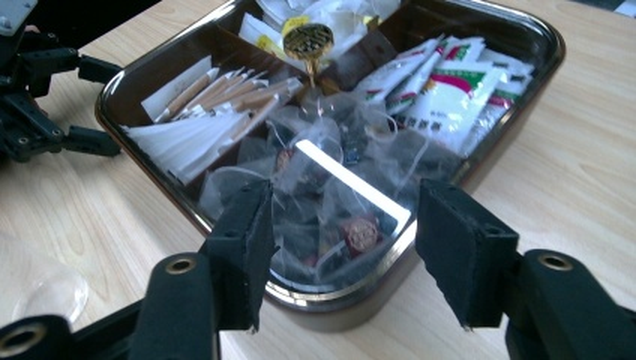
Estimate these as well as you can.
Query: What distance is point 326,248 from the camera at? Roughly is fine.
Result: 0.16 meters
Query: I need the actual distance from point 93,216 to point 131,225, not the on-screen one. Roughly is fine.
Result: 0.04 meters
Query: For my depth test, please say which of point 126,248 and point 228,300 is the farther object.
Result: point 126,248
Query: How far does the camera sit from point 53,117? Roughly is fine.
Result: 0.34 meters
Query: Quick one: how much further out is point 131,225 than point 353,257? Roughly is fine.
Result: 0.09 meters
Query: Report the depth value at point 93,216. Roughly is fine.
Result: 0.26 meters
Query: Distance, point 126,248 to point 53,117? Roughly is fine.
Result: 0.20 meters
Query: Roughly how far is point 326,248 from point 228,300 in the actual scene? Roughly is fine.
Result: 0.09 meters
